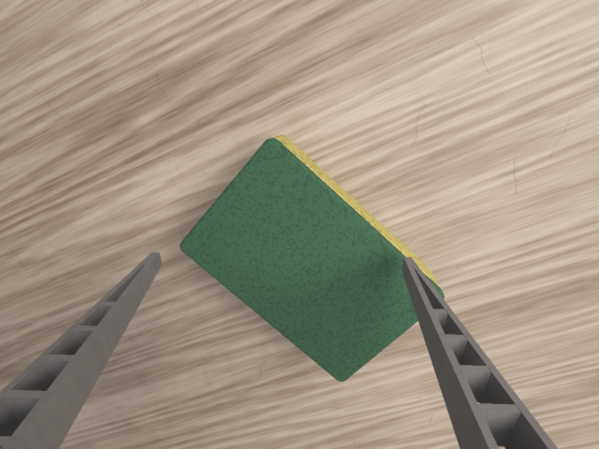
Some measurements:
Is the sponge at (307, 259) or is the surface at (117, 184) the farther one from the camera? the surface at (117, 184)
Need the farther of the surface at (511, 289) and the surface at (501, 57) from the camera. the surface at (511, 289)
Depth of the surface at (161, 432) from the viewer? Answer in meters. 0.218 m
